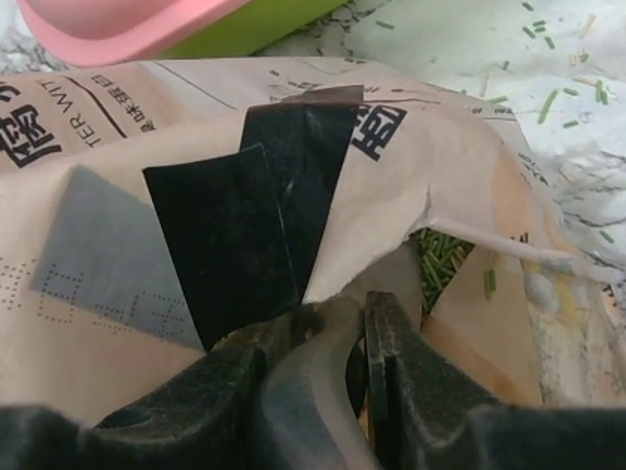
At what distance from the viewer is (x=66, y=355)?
0.370 ft

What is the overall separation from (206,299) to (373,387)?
0.155 ft

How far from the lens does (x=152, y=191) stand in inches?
4.82

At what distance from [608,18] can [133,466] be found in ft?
0.88

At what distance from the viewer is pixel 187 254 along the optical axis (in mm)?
123

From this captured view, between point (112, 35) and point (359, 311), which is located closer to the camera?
point (359, 311)

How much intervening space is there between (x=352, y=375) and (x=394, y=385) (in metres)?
0.01

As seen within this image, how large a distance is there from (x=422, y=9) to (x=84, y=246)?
221 mm

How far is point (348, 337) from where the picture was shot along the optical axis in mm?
110

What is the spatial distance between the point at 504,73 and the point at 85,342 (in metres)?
0.22

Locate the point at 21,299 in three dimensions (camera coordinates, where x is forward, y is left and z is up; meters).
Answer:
(0.112, 0.054, -0.012)

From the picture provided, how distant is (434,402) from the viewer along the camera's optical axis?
0.258ft

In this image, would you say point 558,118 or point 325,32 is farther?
point 325,32

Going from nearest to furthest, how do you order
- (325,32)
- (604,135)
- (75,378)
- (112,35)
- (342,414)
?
1. (342,414)
2. (75,378)
3. (604,135)
4. (112,35)
5. (325,32)

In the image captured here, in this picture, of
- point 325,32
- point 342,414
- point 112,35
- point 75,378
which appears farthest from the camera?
point 325,32

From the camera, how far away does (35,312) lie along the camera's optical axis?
0.11 metres

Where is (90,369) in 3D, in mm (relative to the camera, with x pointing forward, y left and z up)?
(114, 42, -25)

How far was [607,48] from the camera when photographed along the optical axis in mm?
239

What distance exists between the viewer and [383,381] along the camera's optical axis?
9.1 cm

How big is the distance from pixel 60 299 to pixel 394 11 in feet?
0.76

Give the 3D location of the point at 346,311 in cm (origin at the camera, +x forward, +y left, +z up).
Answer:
(12.8, -0.7, -1.7)

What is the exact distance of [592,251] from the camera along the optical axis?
0.24 metres

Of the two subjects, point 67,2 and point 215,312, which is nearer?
point 215,312
